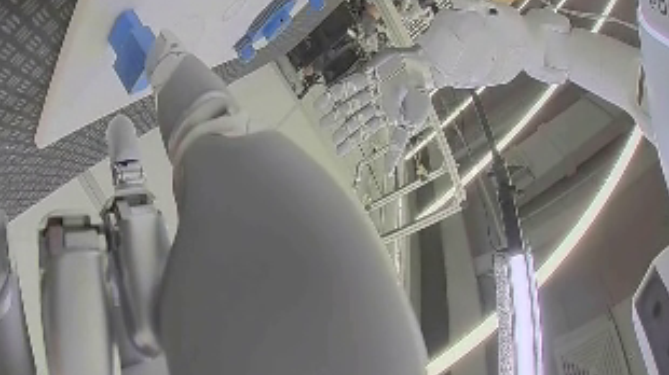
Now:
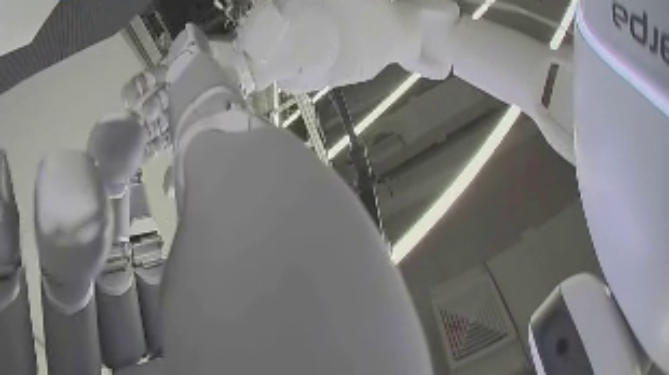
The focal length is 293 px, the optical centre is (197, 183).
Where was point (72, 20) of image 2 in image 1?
[281, 36]
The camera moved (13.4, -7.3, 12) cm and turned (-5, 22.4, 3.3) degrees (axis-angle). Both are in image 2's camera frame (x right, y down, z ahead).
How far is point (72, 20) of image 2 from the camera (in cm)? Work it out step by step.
Same point in image 1: (281, 36)
Lens distortion: too large to triangulate
Estimated depth ~ 40.1 cm
